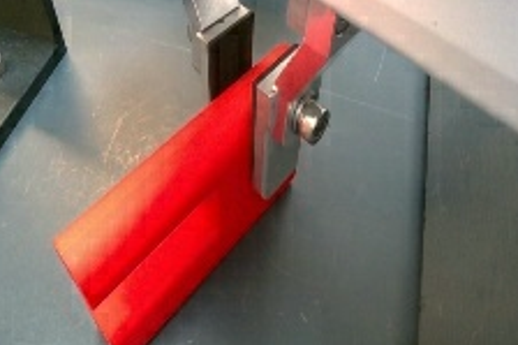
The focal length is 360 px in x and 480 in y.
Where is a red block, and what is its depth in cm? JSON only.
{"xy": [144, 248], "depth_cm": 13.1}
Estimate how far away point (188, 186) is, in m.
0.134
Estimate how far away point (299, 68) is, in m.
0.114
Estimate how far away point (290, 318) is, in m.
0.148
